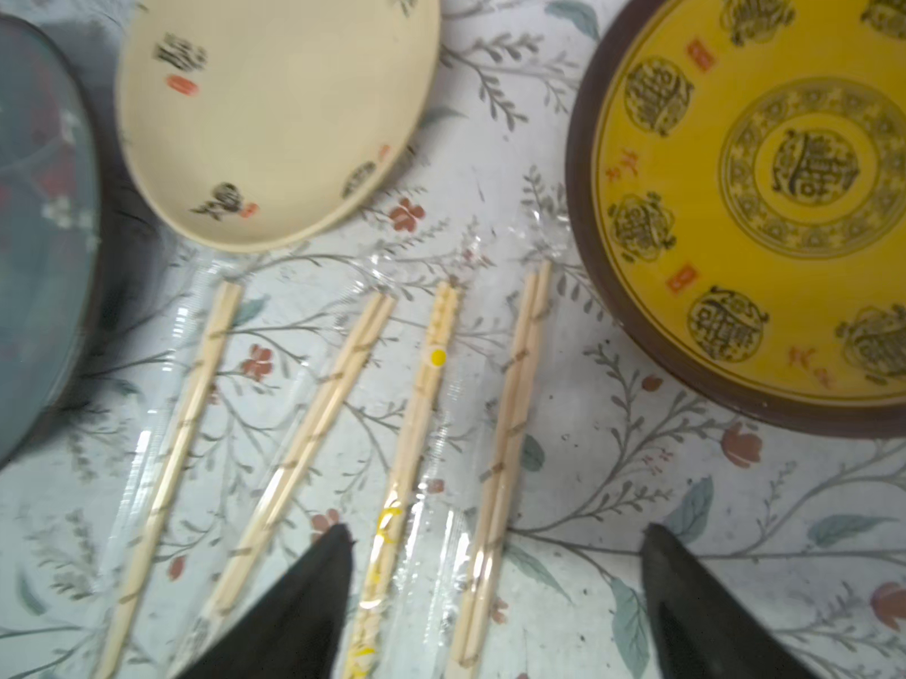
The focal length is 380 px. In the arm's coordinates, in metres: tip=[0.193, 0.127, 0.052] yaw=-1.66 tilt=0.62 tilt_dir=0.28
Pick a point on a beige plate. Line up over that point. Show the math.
Beige plate: pixel (273, 97)
Where the gripper would land: (529, 497)
Error right in the image ≈ -0.114 m
Error up in the image ≈ 0.156 m
Image right, in the arm's axes = (cos(yaw), sin(yaw)) = (cos(-1.66), sin(-1.66)) = (-0.089, -0.996)
Image up, in the arm's axes = (-sin(yaw), cos(yaw)) = (0.996, -0.089)
Move = error right * image right + error up * image up = -0.114 * (-0.089, -0.996) + 0.156 * (0.996, -0.089) = (0.166, 0.100) m
Target = tip + move = (0.193, 0.127) + (0.166, 0.100) = (0.359, 0.227) m
Length of the move = sqrt(0.166^2 + 0.100^2) = 0.194 m
Already lined up (within 0.02 m)? 0.194 >= 0.02, so no
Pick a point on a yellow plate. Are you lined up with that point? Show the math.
Yellow plate: pixel (805, 163)
Where the gripper would land: (529, 497)
Error right in the image ≈ 0.090 m
Error up in the image ≈ 0.104 m
Image right, in the arm's axes = (cos(yaw), sin(yaw)) = (cos(-1.66), sin(-1.66)) = (-0.089, -0.996)
Image up, in the arm's axes = (-sin(yaw), cos(yaw)) = (0.996, -0.089)
Move = error right * image right + error up * image up = 0.090 * (-0.089, -0.996) + 0.104 * (0.996, -0.089) = (0.096, -0.099) m
Target = tip + move = (0.193, 0.127) + (0.096, -0.099) = (0.289, 0.028) m
Length of the move = sqrt(0.096^2 + (-0.099)^2) = 0.138 m
Lined up (within 0.02 m)? 0.138 >= 0.02, so no
